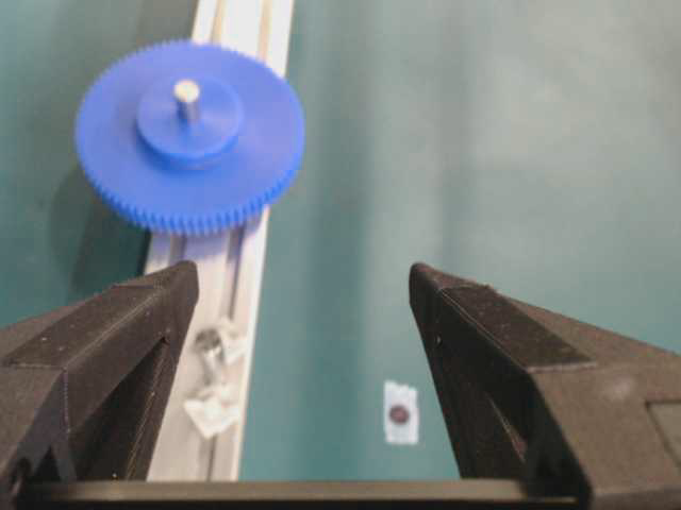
To fit around the gear, the fingers should spread 116 mm.
